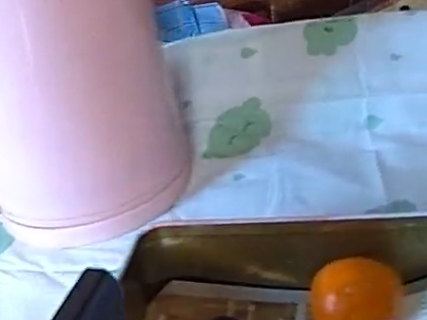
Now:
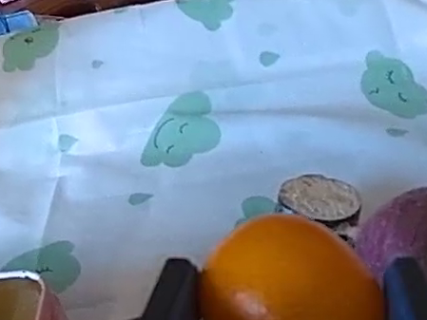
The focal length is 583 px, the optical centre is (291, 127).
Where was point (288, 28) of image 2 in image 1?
out of view
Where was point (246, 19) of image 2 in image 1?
out of view
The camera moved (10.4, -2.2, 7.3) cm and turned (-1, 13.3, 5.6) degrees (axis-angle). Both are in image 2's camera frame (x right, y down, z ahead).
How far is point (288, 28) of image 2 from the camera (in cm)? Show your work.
In image 1: out of view, so can't triangulate
Depth ≈ 40.7 cm
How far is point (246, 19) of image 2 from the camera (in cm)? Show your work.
In image 1: out of view, so can't triangulate
Depth ≈ 40.8 cm
